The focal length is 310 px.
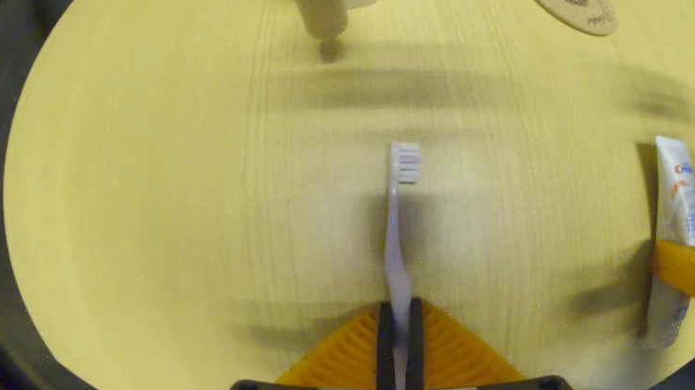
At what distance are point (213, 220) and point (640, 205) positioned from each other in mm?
243

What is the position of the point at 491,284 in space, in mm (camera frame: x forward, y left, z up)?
(127, -66, -49)

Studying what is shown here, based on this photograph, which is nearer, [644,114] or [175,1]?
[644,114]

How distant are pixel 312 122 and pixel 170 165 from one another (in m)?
0.085

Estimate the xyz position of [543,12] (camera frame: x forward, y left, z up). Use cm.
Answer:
(14.0, -13.0, 14.3)

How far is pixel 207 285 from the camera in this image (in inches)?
5.47

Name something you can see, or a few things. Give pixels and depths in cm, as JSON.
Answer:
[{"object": "toothbrush", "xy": [398, 273], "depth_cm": 13.0}, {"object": "desktop", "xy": [163, 191], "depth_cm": 14.7}]

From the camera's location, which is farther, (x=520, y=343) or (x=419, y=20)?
(x=419, y=20)

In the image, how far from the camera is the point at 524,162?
13.1 cm

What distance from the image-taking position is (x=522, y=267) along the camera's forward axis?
0.414 feet

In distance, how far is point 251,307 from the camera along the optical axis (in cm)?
13.6

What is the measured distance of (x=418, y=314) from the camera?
11.8 cm

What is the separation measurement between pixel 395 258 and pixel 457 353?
0.055 metres

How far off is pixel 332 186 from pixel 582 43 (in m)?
0.198

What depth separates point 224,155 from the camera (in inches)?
5.71

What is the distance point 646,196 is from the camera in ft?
0.392

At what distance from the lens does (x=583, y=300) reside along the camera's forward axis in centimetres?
11.9
